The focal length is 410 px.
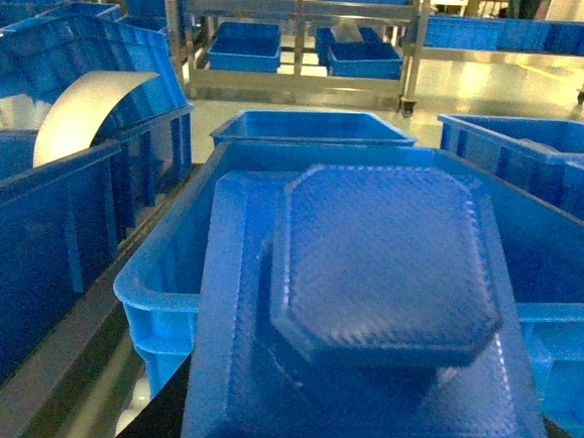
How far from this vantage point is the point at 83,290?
475 mm

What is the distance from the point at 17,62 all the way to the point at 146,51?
0.273 m

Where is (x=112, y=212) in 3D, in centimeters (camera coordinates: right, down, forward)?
(-24.0, -0.9, 54.5)

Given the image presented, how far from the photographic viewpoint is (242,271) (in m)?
0.068

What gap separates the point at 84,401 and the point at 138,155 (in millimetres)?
424

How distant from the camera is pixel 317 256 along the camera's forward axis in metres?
0.065

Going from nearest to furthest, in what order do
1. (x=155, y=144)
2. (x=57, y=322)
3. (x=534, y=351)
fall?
1. (x=534, y=351)
2. (x=57, y=322)
3. (x=155, y=144)

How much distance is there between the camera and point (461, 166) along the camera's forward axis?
528 millimetres

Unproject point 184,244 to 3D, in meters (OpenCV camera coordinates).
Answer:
(-0.077, 0.018, 0.290)

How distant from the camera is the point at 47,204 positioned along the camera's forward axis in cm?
40.3

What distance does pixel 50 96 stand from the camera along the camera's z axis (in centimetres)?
58.8

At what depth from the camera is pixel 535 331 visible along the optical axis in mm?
194

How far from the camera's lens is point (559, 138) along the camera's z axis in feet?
3.341

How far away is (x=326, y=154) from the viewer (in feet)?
1.987

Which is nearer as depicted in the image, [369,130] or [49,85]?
[49,85]

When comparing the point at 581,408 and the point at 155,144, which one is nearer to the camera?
the point at 581,408

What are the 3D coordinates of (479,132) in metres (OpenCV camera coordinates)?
(0.369, -0.170, 0.796)

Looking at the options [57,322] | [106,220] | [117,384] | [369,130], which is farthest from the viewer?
[369,130]

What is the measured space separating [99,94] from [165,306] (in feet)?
1.463

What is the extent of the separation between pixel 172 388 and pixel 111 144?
515 millimetres

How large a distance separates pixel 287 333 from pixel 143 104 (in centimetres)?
71.6

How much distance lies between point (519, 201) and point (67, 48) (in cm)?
60.7

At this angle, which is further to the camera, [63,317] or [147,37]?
[147,37]
